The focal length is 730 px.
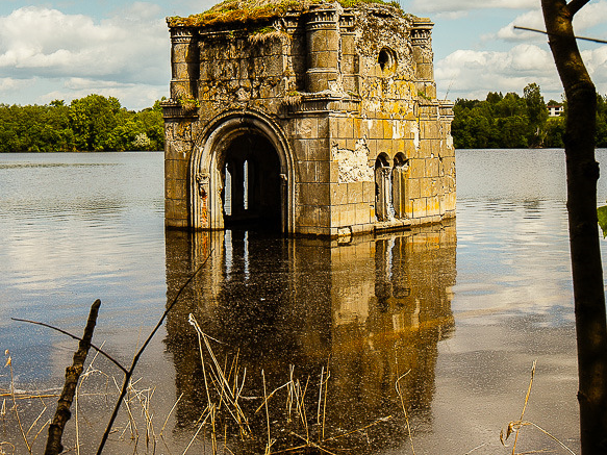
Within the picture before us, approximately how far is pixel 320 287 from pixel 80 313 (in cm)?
375

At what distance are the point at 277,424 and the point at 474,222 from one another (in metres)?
17.0

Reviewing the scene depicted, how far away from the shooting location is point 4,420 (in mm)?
6643

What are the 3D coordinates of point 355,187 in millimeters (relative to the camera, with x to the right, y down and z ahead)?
(1252, -959, 17567)

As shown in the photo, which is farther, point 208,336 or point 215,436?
point 208,336

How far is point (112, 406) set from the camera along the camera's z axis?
6.79 metres

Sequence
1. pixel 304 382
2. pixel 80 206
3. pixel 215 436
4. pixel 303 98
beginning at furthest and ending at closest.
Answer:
1. pixel 80 206
2. pixel 303 98
3. pixel 304 382
4. pixel 215 436

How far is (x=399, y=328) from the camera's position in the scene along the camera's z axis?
948cm

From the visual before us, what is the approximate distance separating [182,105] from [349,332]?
10667 mm

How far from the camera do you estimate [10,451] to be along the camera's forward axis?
5934mm

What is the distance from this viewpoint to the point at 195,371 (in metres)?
7.90

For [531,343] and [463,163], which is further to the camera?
[463,163]

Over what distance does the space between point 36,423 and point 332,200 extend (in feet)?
36.3

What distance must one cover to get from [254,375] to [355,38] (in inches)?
467

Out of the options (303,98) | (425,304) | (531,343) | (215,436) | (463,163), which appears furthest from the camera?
(463,163)

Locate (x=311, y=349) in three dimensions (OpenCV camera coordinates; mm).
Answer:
(96, 1406, 8575)

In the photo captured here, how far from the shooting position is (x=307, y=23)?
668 inches

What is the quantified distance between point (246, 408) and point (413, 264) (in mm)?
7880

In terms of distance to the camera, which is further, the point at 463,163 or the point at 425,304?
the point at 463,163

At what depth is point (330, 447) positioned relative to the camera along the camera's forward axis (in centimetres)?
584

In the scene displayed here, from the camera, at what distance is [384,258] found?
14765 mm

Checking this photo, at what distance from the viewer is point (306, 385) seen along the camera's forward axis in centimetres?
673

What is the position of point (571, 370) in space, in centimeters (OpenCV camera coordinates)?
(280, 149, 776)
